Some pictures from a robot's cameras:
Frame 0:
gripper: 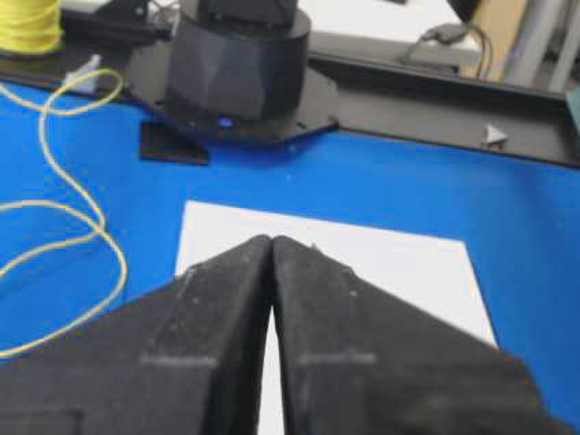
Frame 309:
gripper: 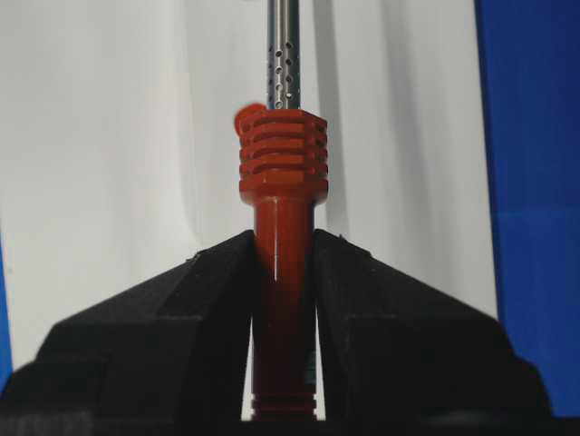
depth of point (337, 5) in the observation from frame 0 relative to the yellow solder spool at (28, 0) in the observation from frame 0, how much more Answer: 0.366 m
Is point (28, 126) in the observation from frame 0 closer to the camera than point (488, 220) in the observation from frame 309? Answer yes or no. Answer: no
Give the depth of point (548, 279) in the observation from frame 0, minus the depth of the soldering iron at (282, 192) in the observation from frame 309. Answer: 0.508 m
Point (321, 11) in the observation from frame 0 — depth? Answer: 1.118 m
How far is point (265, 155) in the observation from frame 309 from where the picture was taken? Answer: 0.152 m
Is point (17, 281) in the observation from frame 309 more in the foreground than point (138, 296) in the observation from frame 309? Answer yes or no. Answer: no
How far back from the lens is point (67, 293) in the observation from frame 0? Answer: 0.552 m
